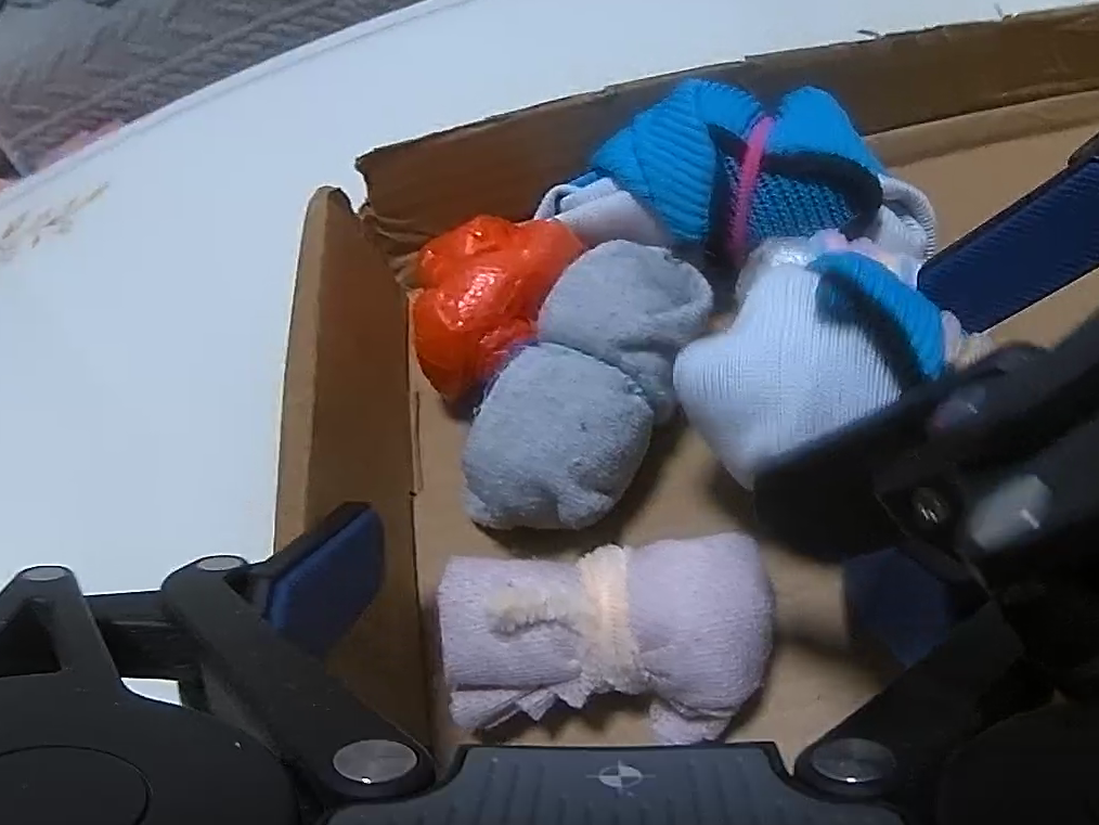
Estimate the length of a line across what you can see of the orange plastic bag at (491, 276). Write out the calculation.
Actual size ~ 4.8 cm
Opposite edges: (414, 354), (549, 219)
Size in the image = sqrt((549 - 414)**2 + (354 - 219)**2) = 191 px
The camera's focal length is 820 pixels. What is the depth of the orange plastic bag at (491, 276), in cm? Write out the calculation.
Distance from the camera = focal length * actual size / size in the image = 820 * 4.8 / 191 = 20.6 cm
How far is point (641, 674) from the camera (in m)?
0.144
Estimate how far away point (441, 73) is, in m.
0.338
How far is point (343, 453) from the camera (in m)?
0.171
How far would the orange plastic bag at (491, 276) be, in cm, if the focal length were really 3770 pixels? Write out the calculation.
Distance from the camera = focal length * actual size / size in the image = 3770 * 4.8 / 191 = 94.7 cm
